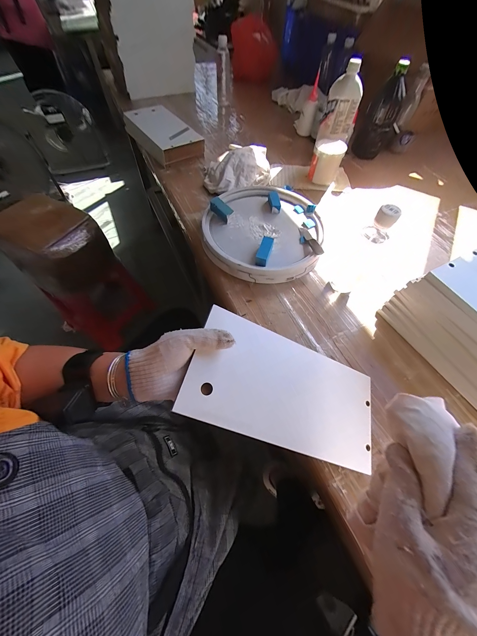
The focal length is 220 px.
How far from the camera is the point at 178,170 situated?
701mm

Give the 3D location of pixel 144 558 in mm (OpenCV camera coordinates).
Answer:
(-91, 232, 217)

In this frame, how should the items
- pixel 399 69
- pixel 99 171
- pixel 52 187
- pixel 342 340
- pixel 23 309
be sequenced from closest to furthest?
1. pixel 342 340
2. pixel 399 69
3. pixel 23 309
4. pixel 52 187
5. pixel 99 171

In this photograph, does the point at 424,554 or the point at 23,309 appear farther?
the point at 23,309

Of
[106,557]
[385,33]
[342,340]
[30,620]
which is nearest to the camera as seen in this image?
[30,620]

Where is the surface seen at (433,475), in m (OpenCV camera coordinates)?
(0.151, 0.123, 0.175)

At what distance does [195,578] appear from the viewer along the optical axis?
1.021 ft

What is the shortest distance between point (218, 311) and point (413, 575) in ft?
0.919

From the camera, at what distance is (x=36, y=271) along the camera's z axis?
894mm

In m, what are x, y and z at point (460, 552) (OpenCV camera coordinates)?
(0.146, 0.154, 0.147)

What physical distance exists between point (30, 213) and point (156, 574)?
1077 millimetres

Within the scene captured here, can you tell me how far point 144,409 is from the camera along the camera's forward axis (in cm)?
43.4

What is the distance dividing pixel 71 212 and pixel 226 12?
1.717 m

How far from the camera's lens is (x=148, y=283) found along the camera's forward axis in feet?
4.006

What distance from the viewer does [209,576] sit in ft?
1.047

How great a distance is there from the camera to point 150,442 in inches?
15.48

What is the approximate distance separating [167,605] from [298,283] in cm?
53.6

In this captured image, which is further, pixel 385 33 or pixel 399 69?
pixel 385 33

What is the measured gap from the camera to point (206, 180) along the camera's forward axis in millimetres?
642

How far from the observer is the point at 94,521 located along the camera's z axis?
19.3 centimetres

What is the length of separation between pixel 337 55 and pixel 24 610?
5.204 ft

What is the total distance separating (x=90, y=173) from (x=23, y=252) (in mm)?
1849

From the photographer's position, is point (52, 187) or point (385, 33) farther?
point (52, 187)
